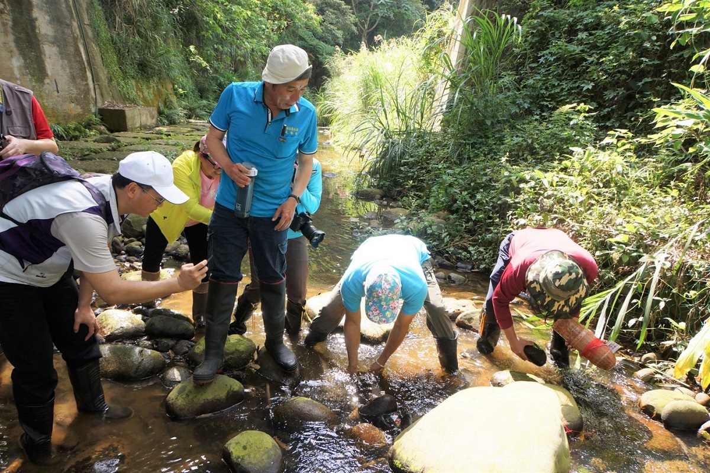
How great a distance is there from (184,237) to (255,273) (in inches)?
90.6

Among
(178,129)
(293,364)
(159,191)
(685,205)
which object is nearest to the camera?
(159,191)

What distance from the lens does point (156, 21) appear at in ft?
34.1

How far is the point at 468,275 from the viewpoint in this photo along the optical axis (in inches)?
192

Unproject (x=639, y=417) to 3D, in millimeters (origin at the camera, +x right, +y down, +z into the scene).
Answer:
(1797, 1138, 2773)

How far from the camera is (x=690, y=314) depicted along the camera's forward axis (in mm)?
3121

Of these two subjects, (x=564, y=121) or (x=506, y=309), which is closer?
(x=506, y=309)

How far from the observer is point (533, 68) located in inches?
268

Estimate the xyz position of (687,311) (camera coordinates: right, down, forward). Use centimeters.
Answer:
(243, 55, 321)

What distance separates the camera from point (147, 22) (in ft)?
32.6

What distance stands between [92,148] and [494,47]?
5.80 m

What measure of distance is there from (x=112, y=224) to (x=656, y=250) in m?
3.64

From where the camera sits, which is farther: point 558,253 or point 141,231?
point 141,231

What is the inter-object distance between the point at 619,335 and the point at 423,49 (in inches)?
236

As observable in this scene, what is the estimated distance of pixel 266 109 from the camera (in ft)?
7.63

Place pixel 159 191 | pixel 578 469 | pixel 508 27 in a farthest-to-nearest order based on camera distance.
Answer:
pixel 508 27, pixel 578 469, pixel 159 191

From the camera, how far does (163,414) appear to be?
7.91 ft

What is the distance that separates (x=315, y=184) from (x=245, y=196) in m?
0.87

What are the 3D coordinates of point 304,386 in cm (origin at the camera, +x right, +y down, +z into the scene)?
(-32, 96, 282)

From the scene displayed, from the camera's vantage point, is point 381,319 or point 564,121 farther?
point 564,121

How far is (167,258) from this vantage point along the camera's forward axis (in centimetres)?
445

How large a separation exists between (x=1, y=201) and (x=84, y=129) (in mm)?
6850

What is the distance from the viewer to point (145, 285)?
6.01ft
